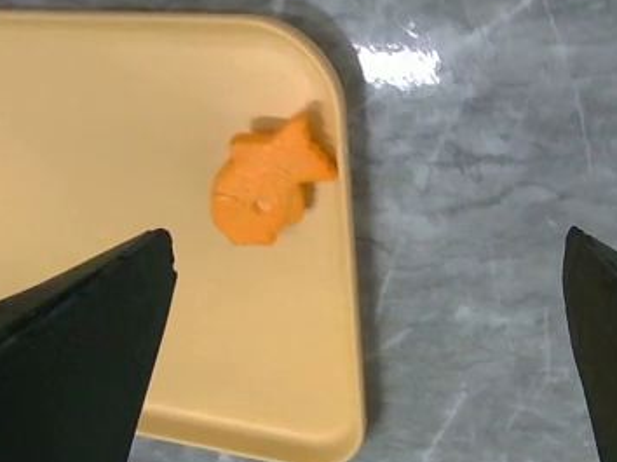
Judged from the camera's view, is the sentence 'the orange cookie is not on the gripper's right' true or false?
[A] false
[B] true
B
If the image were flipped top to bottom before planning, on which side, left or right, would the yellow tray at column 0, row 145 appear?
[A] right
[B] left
B
